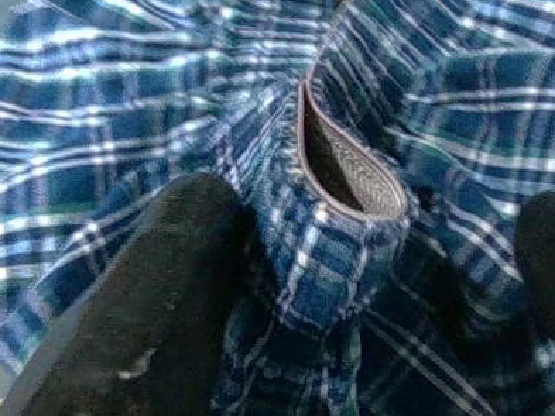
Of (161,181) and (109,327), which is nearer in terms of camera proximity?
(109,327)

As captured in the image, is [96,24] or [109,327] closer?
[109,327]

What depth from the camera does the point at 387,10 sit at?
151 millimetres

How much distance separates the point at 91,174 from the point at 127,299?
0.079m

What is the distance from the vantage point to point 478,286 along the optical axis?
0.111 m

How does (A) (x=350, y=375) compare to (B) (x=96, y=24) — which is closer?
(A) (x=350, y=375)

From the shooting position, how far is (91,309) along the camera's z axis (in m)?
0.066

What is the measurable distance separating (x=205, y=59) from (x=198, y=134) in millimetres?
30

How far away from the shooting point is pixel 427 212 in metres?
0.122

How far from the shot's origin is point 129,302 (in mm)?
66

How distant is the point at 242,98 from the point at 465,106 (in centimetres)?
5.6

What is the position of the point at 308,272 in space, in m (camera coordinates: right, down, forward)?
(0.004, 0.008, 0.074)

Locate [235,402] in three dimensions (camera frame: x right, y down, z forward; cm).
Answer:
(-0.6, 2.9, 9.0)

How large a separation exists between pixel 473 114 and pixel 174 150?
0.071 metres

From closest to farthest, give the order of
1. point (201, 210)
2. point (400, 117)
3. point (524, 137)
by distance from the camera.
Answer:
1. point (201, 210)
2. point (524, 137)
3. point (400, 117)

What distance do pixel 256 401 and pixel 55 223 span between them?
6.8 centimetres

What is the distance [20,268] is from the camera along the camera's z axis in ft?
0.422

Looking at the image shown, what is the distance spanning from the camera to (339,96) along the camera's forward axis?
0.422 ft

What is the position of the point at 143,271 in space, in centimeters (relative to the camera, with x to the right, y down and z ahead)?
(-1.6, 0.7, 7.1)

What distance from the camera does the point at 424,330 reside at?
0.366ft

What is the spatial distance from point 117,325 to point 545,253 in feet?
0.219

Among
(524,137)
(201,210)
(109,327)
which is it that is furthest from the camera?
(524,137)

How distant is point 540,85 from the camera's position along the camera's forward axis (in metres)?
0.120
